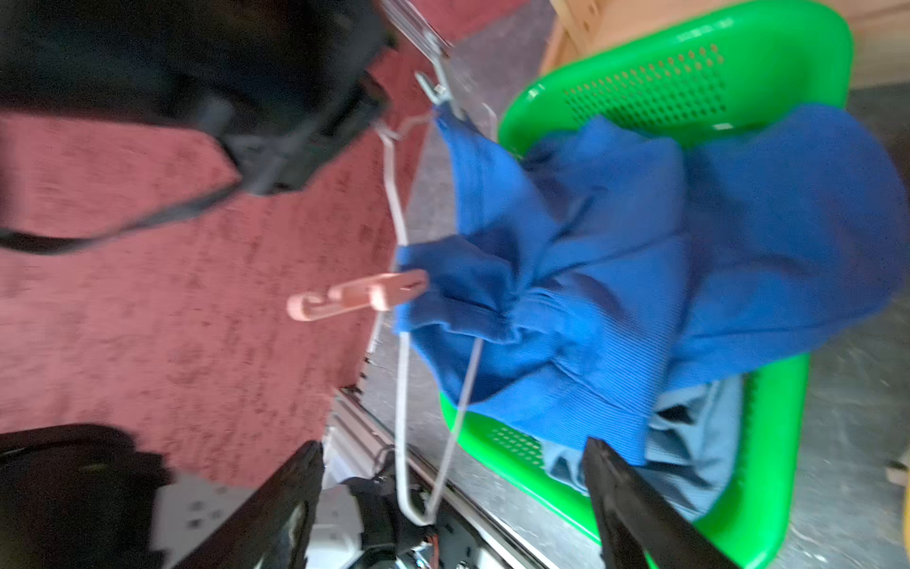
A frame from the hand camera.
[INFO] end effector to the green basket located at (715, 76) axial: 0.254 meters
[INFO] end effector to the pink clothespin axial: 0.081 meters
[INFO] the pink clothespin left/right of gripper: left
